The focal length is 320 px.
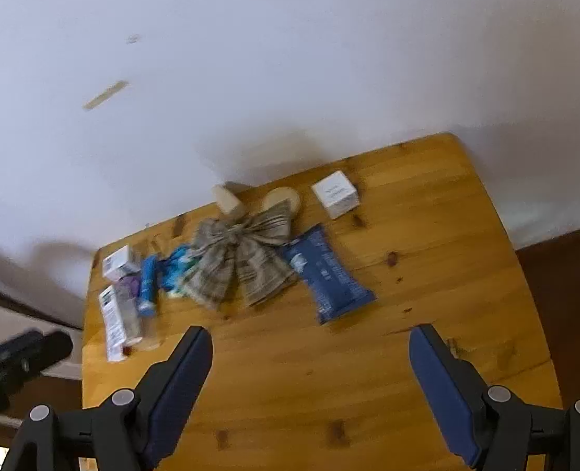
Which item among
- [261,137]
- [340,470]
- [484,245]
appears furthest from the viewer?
[261,137]

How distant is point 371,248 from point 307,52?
234mm

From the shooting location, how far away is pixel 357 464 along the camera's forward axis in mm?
267

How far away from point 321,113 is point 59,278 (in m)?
0.695

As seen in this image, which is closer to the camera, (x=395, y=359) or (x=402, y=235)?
(x=395, y=359)

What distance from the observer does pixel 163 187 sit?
1.466 ft

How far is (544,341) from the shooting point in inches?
9.81

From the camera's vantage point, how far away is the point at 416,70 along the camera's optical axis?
323mm

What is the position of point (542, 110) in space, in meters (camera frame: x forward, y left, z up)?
(0.362, -0.388, 0.200)

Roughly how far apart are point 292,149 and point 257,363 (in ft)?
0.895

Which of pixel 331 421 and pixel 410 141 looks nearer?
pixel 331 421

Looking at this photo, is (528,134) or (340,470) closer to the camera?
(340,470)

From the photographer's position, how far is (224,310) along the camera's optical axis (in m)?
0.405

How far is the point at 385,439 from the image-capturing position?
10.64 inches

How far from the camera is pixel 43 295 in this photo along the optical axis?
69.3 centimetres

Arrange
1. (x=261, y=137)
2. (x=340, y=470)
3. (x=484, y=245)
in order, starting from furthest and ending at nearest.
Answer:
(x=261, y=137) > (x=484, y=245) > (x=340, y=470)

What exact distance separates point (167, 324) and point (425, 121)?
455 millimetres

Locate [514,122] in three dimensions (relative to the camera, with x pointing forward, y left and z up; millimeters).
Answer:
(387, -342, 178)

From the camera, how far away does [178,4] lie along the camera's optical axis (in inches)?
9.30

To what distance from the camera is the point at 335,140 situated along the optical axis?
1.347 feet

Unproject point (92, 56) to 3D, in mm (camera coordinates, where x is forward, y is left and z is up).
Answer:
(256, 213, 188)

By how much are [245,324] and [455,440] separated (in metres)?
0.343

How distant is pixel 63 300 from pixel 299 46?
2.834ft
